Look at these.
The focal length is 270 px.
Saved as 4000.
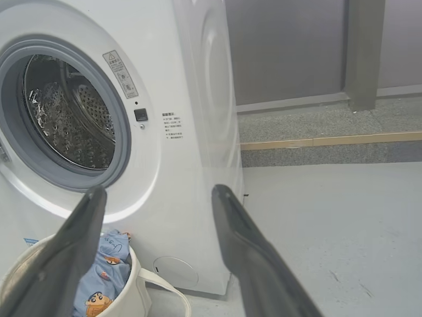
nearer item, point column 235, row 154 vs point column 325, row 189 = Point column 235, row 154.
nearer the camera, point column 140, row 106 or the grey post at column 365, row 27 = Point column 140, row 106.
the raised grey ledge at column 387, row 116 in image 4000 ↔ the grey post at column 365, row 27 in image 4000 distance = 34 centimeters.
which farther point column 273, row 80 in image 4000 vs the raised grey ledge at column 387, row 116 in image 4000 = Point column 273, row 80 in image 4000.
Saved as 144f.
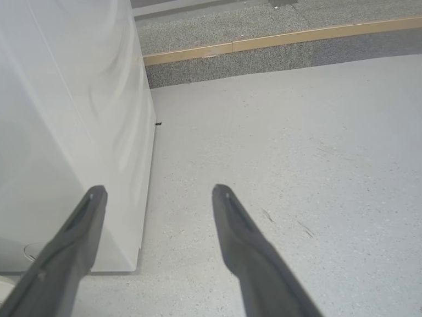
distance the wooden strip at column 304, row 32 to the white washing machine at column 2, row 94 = 83 centimeters.
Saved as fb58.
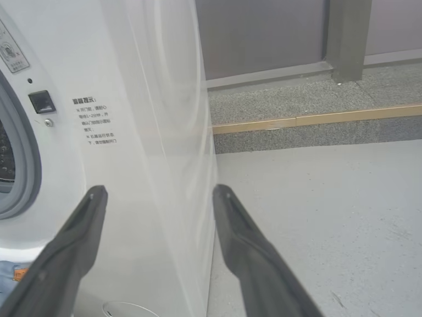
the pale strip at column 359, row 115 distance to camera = 89 centimeters.
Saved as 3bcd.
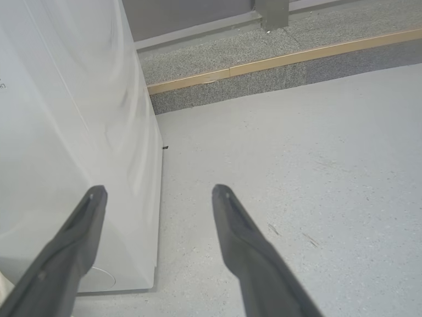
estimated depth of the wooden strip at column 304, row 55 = 89 centimeters.
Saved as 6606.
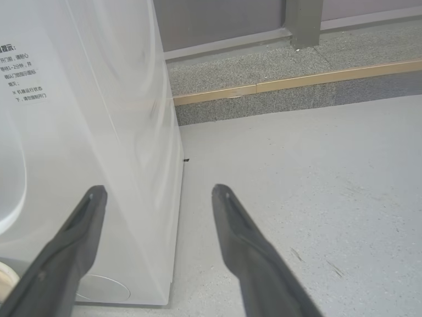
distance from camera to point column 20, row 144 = 24 centimeters.
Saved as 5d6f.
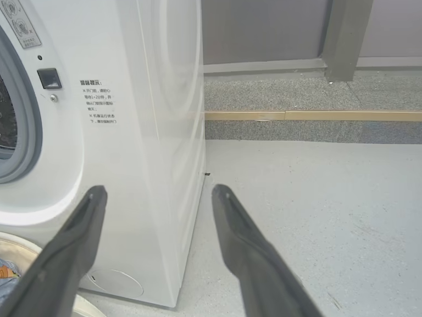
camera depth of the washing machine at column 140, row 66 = 25 centimeters.
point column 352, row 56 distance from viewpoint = 104 centimeters.
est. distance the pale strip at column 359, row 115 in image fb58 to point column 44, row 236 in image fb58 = 89 centimeters.
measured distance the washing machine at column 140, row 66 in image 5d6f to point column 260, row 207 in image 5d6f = 57 centimeters.
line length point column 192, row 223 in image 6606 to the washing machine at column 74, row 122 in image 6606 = 44 centimeters.
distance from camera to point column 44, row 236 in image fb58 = 38 centimeters.
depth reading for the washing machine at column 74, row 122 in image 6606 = 22 centimeters.
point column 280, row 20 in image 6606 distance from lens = 114 centimeters.
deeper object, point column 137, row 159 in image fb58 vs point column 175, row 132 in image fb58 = Point column 175, row 132 in image fb58.
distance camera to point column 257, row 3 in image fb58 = 106 centimeters.
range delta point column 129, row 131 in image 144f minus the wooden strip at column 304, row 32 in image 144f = -38 centimeters.
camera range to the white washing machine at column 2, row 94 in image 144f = 18 centimeters.
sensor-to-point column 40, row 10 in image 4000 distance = 39 centimeters.
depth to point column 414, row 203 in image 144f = 53 centimeters.
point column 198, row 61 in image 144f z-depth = 84 centimeters.
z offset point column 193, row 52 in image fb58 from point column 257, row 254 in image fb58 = 43 centimeters.
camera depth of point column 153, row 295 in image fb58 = 39 centimeters.
